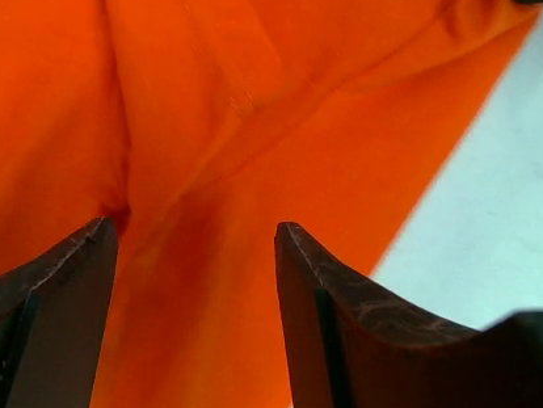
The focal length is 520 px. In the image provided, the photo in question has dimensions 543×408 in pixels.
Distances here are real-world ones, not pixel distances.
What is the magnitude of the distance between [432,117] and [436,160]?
0.018 metres

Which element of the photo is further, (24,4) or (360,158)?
(360,158)

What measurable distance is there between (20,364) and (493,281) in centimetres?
21.1

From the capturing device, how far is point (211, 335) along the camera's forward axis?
0.636ft

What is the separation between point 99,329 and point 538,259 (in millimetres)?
198

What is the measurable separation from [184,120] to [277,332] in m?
0.090

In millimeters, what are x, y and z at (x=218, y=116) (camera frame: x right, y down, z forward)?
(-18, -30, 175)

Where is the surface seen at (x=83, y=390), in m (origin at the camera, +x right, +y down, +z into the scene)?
(-0.042, 0.042, 0.114)

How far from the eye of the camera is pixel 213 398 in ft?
0.658

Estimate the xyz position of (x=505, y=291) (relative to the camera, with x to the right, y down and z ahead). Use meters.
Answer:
(0.102, 0.038, 0.241)

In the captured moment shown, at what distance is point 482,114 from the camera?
0.743 feet

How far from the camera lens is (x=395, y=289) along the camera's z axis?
8.85 inches

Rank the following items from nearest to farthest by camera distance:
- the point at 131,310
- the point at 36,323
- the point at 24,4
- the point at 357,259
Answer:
the point at 36,323
the point at 24,4
the point at 131,310
the point at 357,259

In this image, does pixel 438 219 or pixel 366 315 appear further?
pixel 438 219

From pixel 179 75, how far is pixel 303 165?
0.191 ft

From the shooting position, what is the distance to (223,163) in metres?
0.185

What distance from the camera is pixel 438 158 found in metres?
0.222

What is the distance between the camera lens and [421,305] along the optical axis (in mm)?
230

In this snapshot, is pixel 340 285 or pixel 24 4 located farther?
pixel 24 4

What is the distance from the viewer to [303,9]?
0.187m

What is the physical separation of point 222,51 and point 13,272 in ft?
0.345

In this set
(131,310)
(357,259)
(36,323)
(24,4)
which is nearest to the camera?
(36,323)

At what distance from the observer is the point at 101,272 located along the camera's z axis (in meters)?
0.130
